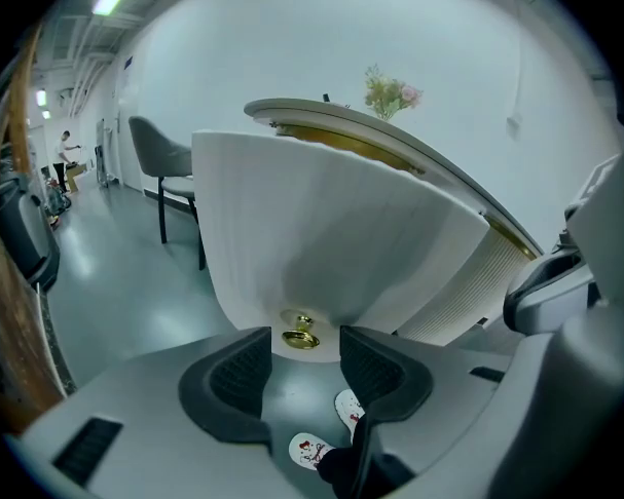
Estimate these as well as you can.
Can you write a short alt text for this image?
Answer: Open gripper jaws facing a white panel with a shiny gold knob in an indoor room.
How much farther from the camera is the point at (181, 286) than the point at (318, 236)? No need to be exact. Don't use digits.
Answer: sixty centimetres
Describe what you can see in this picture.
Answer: A wide-angle view past two dark gripper pads shows a white panel with a gold-coloured knob, a table with flowers on top behind it, a grey chair to the left, and a person standing far off in a long room with a grey-green floor.
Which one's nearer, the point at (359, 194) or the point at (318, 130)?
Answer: the point at (359, 194)
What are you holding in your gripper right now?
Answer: Nothing, the jaws are open and empty.
